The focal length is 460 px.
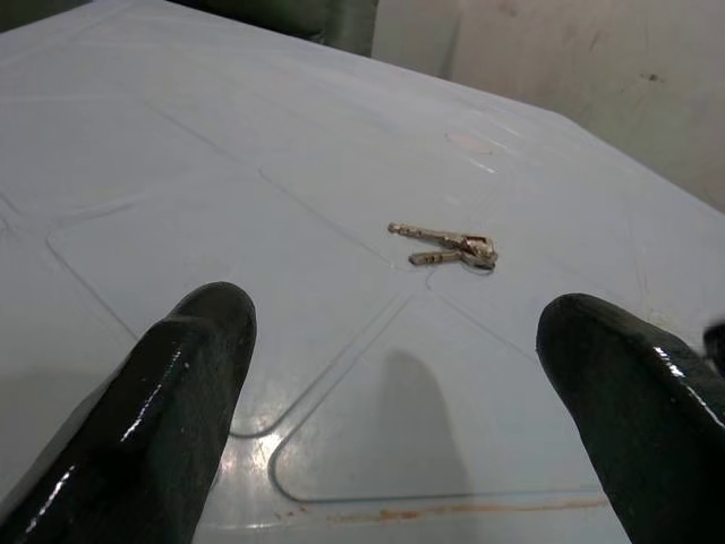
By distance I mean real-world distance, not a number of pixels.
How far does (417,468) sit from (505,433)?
1.43 inches

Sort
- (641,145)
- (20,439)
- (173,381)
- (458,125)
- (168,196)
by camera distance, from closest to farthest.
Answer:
(173,381)
(20,439)
(168,196)
(458,125)
(641,145)

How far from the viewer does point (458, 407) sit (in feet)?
0.485

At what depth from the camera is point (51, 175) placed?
7.19 inches

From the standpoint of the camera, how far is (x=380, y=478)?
118 millimetres

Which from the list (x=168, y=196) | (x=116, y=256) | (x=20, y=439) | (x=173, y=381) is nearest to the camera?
(x=173, y=381)

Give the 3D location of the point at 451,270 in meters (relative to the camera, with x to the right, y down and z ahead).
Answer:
(0.040, -0.001, 0.220)

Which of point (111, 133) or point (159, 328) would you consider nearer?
point (159, 328)

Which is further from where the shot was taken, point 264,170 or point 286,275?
point 264,170

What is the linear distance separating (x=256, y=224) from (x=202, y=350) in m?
0.134

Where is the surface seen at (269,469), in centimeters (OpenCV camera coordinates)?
(-2.4, 4.8, 11.0)

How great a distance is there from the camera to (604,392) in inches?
3.13

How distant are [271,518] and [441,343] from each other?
90mm

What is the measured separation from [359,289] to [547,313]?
93 mm

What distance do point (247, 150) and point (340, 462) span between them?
19.8 cm

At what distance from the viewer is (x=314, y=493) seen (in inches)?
4.30

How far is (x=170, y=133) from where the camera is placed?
25.1 centimetres

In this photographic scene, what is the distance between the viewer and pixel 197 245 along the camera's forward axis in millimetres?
173

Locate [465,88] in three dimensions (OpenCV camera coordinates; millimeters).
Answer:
(158, -296, 743)

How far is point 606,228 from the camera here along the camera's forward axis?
0.360m

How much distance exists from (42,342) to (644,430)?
136 mm

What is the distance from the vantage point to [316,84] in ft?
1.485

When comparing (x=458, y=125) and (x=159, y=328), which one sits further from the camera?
(x=458, y=125)
